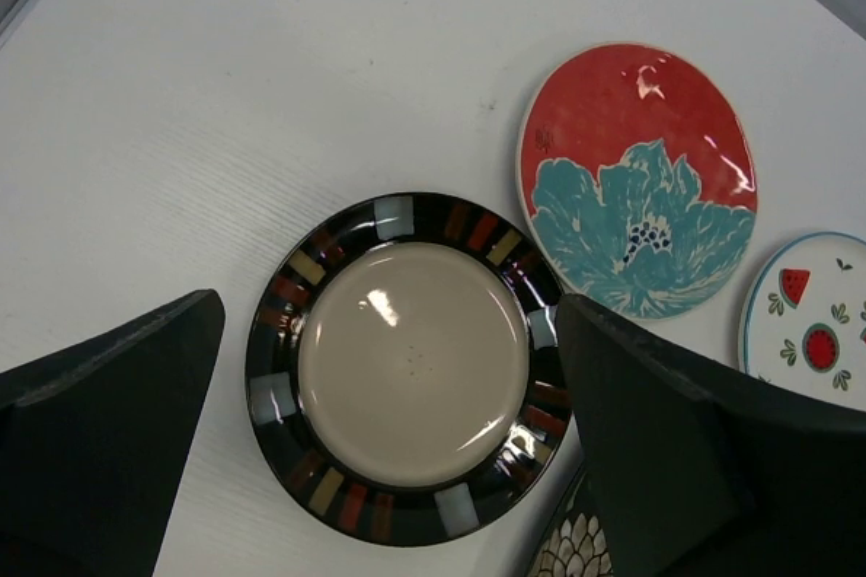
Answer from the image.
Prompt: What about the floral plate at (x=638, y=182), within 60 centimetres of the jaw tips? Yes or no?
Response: yes

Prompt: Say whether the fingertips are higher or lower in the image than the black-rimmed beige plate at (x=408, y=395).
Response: higher

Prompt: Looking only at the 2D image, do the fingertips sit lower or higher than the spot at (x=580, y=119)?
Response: lower

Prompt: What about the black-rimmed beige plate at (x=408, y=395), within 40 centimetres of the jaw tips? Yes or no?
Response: yes

